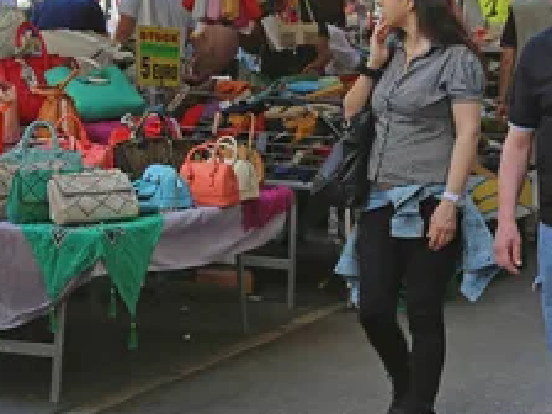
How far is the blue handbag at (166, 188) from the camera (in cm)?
724.2
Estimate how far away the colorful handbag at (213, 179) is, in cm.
739.5
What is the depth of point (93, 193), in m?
6.660
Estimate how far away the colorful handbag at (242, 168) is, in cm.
759.8
